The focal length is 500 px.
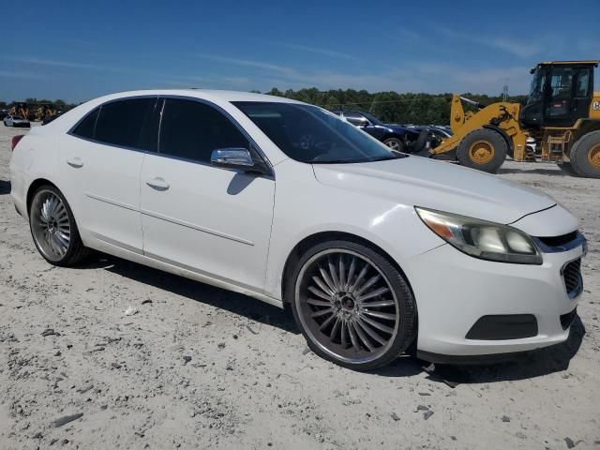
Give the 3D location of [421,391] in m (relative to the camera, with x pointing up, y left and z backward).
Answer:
(-0.89, -0.65, -2.69)

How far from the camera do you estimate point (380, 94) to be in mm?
62500

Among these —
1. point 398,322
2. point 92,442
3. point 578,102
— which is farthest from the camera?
point 578,102

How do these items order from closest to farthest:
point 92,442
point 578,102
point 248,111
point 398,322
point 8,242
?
point 92,442
point 398,322
point 248,111
point 8,242
point 578,102

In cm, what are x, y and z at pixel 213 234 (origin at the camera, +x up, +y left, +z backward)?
(-6, 56, -323)

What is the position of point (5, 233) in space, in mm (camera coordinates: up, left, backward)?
(-97, 3205, -5457)

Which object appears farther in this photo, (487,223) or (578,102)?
(578,102)

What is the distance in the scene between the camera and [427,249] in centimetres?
254

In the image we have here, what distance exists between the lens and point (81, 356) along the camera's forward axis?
2.91m

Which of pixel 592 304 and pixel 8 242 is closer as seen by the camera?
pixel 592 304

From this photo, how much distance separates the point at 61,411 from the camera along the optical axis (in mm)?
2400

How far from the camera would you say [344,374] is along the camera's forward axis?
2822 millimetres

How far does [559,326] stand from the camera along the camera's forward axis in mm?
2627

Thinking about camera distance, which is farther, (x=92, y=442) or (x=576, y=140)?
(x=576, y=140)

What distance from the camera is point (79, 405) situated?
8.05 ft

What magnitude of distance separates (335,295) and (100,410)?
1.35 meters

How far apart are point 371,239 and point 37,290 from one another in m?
2.74

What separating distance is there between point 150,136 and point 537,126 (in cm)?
1269

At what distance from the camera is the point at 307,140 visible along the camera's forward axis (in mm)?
3436

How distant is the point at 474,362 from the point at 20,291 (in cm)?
331

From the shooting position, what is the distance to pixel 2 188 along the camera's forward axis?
8.14 metres

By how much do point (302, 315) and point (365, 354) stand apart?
440mm

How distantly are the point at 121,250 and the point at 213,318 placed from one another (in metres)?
0.95
